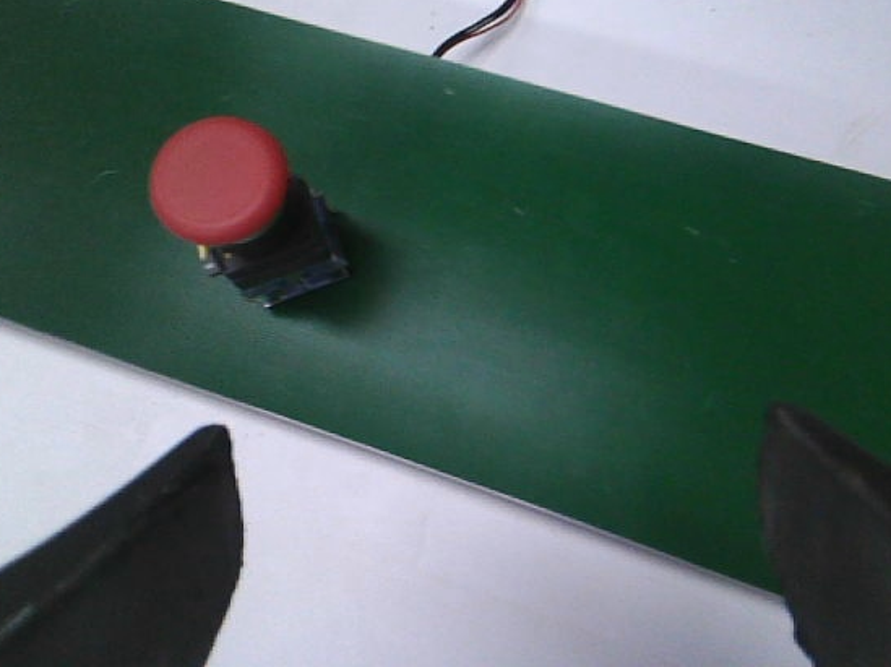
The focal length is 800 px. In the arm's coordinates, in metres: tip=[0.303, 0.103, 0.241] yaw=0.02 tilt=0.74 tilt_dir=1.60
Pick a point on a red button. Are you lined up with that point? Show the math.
Red button: at (219, 179)
Where the gripper would land if lowered vertically: (518, 542)
Offset right in the picture ≈ -0.074 m
Offset up in the picture ≈ 0.085 m
Picture right, in the arm's axes = (cos(yaw), sin(yaw)) = (cos(0.02), sin(0.02)) = (1.000, 0.020)
Picture up, in the arm's axes = (-sin(yaw), cos(yaw)) = (-0.020, 1.000)
Move = offset right * picture right + offset up * picture up = -0.074 * (1.000, 0.020) + 0.085 * (-0.020, 1.000) = (-0.076, 0.084) m
Goal = tip + move = (0.303, 0.103) + (-0.076, 0.084) = (0.227, 0.187) m
Length of the move = sqrt((-0.076)^2 + 0.084^2) = 0.113 m
Lined up (within 0.02 m)? 0.113 >= 0.02, so no
